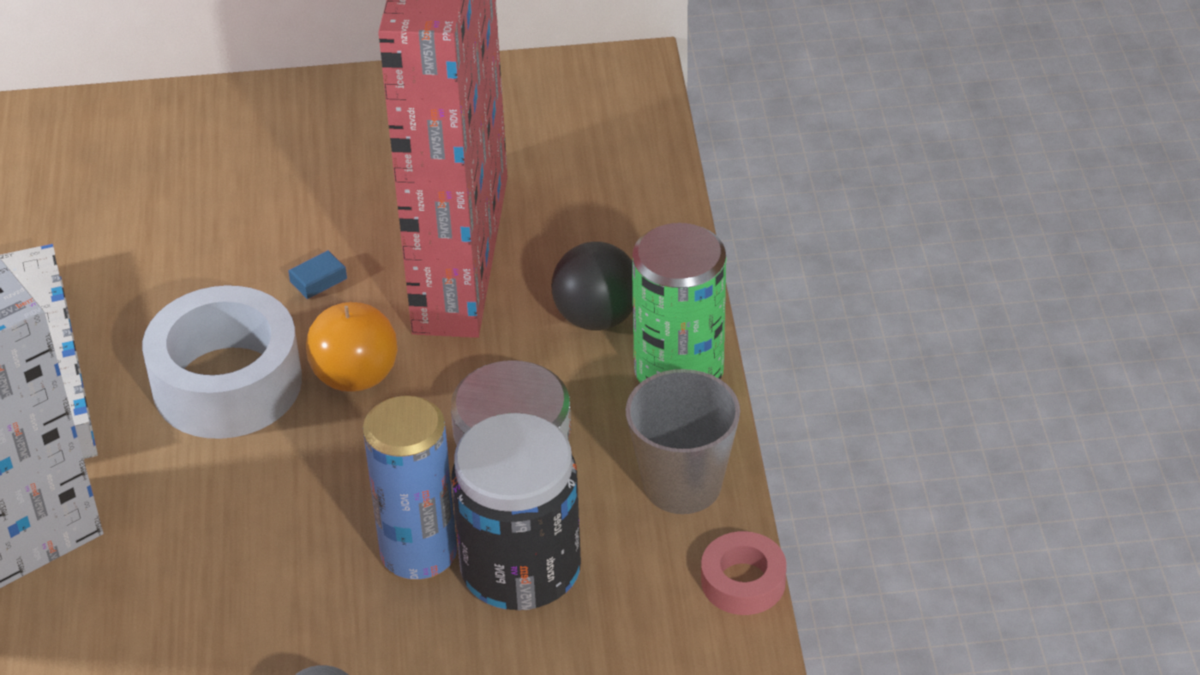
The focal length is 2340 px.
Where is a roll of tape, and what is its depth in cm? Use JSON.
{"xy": [227, 393], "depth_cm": 166.4}
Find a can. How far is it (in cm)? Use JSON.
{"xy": [679, 301], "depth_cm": 163.6}
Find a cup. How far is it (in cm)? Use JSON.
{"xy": [682, 424], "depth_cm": 165.1}
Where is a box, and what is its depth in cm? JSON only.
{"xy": [445, 154], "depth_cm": 163.5}
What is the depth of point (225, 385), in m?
1.666
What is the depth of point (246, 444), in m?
1.691
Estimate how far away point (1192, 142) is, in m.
2.912
